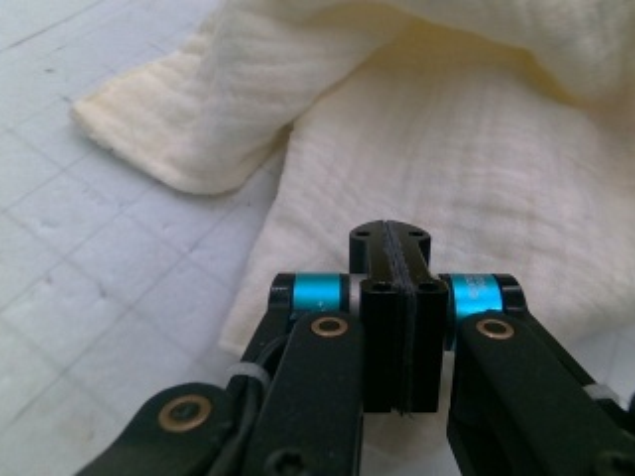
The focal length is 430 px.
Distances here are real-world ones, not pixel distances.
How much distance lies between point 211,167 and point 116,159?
30 millimetres

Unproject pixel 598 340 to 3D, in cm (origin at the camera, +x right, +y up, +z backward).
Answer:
(7.6, -2.8, -11.2)

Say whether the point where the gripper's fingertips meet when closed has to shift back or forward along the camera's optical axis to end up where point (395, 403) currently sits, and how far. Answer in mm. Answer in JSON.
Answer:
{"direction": "back", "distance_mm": 32}

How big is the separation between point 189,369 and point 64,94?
105 mm

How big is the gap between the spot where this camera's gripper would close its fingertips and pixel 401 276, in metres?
0.030

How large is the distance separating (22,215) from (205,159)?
5.1cm

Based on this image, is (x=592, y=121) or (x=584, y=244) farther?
(x=592, y=121)

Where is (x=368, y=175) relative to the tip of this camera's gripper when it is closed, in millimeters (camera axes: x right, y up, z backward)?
(-2, 24, -13)

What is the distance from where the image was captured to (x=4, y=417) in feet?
0.317

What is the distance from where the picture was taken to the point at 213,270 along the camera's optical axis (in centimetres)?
12.1

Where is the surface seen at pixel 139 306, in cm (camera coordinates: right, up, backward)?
(-4.5, -1.8, -11.3)

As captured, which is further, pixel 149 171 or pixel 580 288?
pixel 149 171

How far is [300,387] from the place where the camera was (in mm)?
58

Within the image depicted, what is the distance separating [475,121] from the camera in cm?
13.8

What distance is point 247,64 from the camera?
0.381ft

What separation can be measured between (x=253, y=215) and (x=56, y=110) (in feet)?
0.251

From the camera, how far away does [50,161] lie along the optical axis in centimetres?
13.3

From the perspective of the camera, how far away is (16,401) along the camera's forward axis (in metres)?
0.098

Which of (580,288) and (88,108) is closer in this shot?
(580,288)

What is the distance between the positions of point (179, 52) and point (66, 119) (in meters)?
0.047

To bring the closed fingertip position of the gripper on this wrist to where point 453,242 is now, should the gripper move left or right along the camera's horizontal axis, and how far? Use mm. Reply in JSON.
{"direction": "right", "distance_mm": 19}

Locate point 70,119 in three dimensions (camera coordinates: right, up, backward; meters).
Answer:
(-0.079, 0.038, -0.142)

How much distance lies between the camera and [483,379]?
0.202 feet

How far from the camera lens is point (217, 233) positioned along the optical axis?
0.416ft
